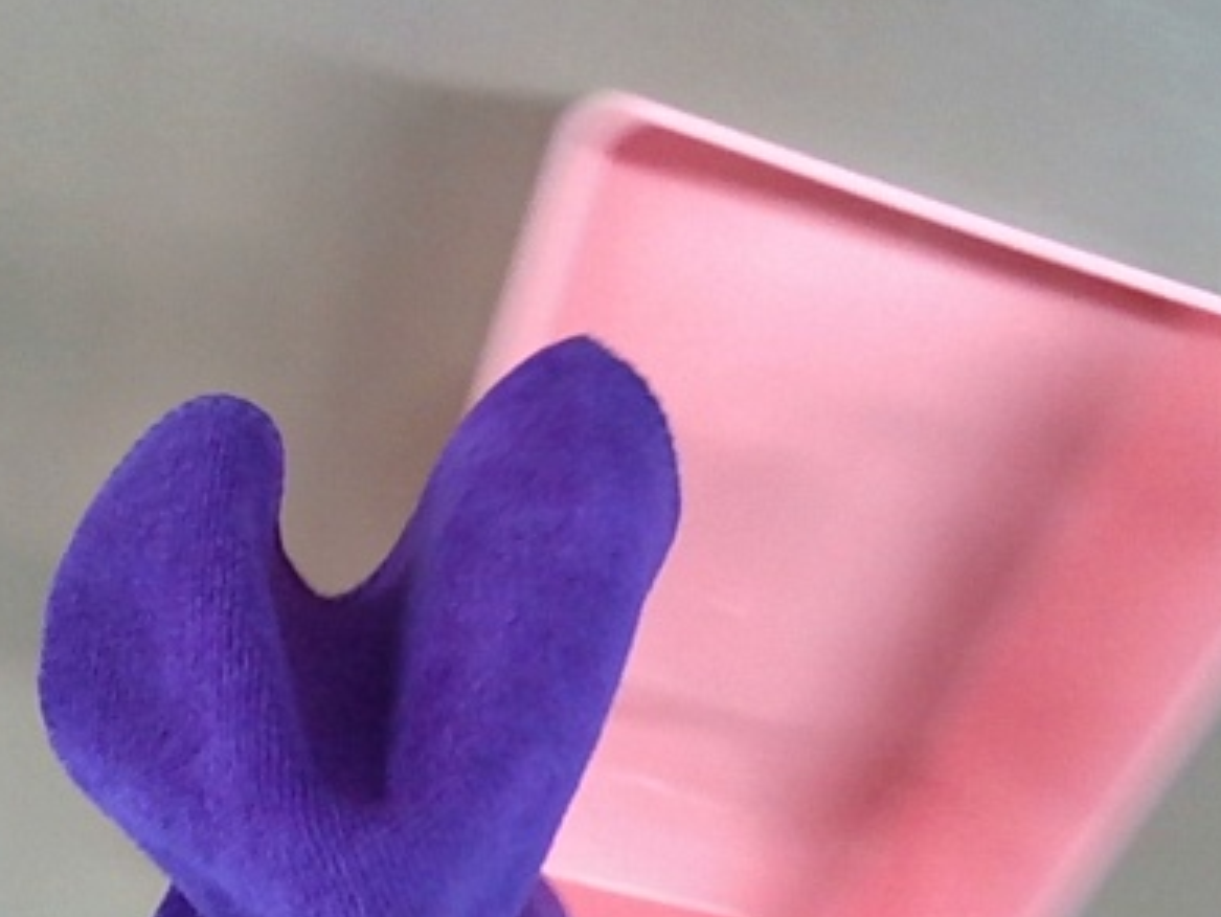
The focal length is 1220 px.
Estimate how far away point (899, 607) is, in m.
0.47
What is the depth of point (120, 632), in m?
0.16
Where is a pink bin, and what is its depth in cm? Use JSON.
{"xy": [1015, 485], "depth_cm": 44.3}
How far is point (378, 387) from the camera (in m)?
0.42
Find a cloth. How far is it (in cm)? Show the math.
Pixel: (346, 770)
Edge pixels: (53, 732), (570, 797)
Span in pixels = √((570 − 53)² + (797 − 732)²) = 521 px
Physical span ≈ 7.0 cm
Depth = focal length × physical span / span in pixels = 1220 × 7.0 / 521 = 16.4 cm
